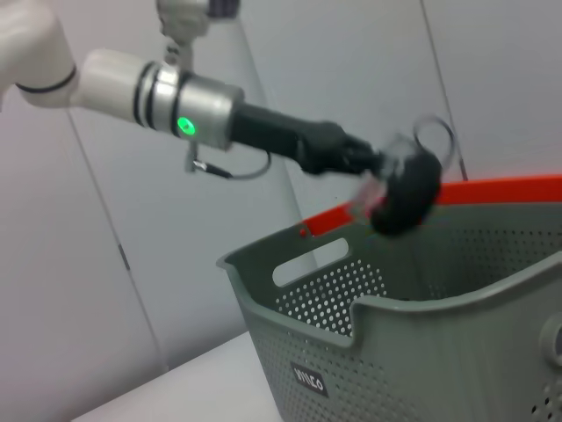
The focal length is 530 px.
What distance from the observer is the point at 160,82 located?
1.520 feet

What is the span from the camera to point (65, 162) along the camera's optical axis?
2.623 feet

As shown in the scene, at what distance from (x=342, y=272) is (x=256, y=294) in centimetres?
12.1

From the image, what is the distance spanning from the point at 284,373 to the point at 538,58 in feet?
1.17

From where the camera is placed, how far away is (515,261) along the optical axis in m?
0.54

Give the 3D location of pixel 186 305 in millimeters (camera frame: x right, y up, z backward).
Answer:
(-167, -153, -885)

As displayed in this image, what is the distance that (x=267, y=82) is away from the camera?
0.87 metres

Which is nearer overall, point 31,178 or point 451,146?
point 451,146

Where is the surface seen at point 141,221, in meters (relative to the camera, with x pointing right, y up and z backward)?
(-0.232, -0.014, -0.850)

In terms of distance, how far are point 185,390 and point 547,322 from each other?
0.53m

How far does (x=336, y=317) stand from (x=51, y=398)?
46.5 cm

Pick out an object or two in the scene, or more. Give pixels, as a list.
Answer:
- dark teapot (407,195)

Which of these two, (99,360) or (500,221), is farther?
(99,360)

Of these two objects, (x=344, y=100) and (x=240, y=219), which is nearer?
(x=344, y=100)

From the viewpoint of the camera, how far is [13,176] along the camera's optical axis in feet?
2.53

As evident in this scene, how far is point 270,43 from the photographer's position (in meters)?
0.82

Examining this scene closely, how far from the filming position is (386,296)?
2.217ft

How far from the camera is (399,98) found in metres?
0.62
